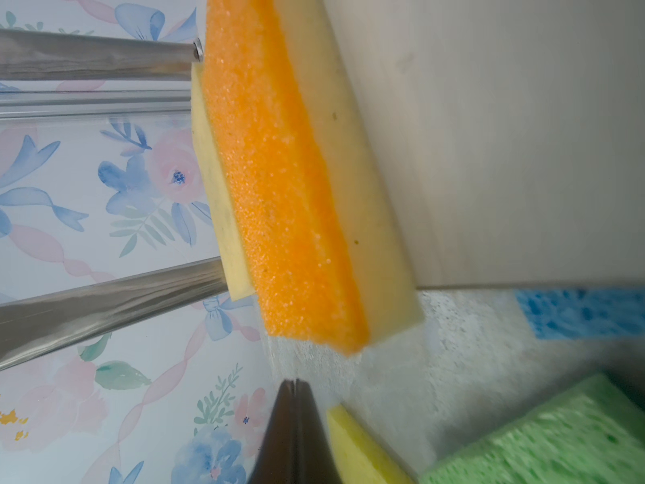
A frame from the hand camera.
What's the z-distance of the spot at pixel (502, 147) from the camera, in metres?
0.045 metres or so.
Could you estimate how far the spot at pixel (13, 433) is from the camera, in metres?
About 0.370 metres.
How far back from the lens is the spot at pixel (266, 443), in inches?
2.6 inches.
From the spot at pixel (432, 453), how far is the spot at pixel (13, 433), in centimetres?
It's about 60.0 centimetres.
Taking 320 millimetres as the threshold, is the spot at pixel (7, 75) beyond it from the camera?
no
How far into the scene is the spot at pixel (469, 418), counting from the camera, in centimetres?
It's roughly 14.2 centimetres from the lens.
